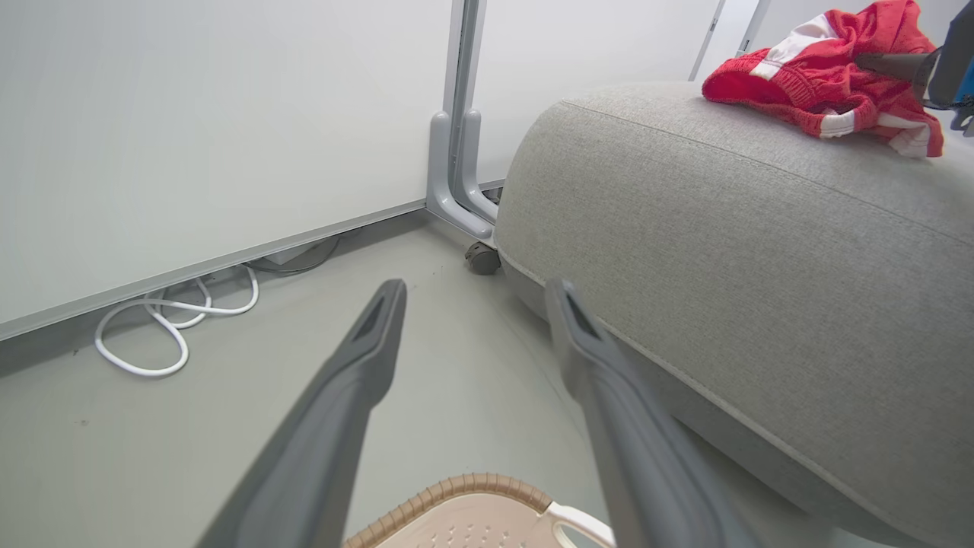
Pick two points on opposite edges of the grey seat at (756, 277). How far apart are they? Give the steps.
True size ≈ 33.0 cm
Edges: (722, 450), (786, 125)
Apparent size = sqrt((786 - 722)^2 + (450 - 125)^2) = 331 px
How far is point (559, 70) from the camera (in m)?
0.816
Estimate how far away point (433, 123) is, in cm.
64.4
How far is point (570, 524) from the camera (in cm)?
22.3
